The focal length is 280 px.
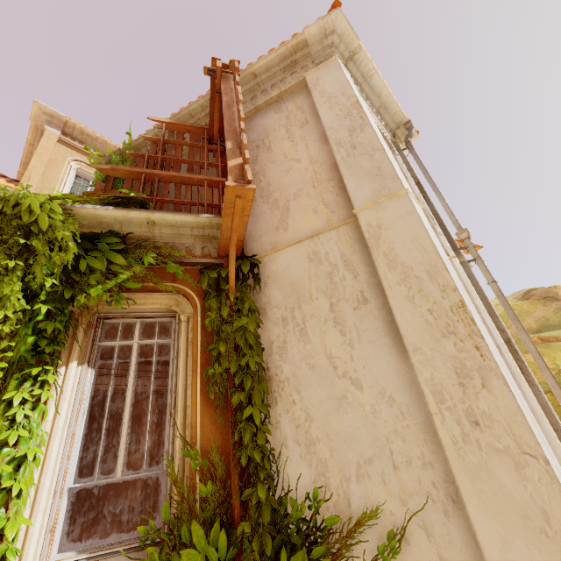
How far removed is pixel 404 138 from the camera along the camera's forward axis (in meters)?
7.84

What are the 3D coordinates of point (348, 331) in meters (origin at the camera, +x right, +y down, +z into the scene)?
(0.81, 0.61, 3.36)

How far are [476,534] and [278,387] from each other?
82.7 inches

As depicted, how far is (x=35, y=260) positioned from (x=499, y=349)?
6746 millimetres

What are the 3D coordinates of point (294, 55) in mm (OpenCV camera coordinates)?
(302, -4700, 5863)

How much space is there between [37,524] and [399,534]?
3382mm

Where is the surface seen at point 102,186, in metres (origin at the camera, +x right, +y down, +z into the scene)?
(-2.99, -1.59, 4.72)

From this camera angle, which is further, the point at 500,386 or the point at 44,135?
the point at 44,135

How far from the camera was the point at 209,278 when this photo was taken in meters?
4.33

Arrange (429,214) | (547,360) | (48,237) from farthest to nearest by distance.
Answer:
(547,360), (429,214), (48,237)

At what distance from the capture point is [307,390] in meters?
3.28

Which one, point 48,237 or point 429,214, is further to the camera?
point 429,214

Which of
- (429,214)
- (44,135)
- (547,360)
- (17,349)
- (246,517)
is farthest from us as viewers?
(547,360)

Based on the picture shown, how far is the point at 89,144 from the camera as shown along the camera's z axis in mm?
10633

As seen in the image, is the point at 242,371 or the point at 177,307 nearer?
the point at 242,371

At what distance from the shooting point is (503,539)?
2072 mm

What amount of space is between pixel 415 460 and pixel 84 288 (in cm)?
432

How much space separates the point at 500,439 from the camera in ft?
7.54

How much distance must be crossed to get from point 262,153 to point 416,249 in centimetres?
372

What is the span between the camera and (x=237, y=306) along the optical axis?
13.0ft

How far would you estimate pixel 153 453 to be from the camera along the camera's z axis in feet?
27.5

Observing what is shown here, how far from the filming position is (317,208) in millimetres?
4387

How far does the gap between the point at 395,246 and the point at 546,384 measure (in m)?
11.4
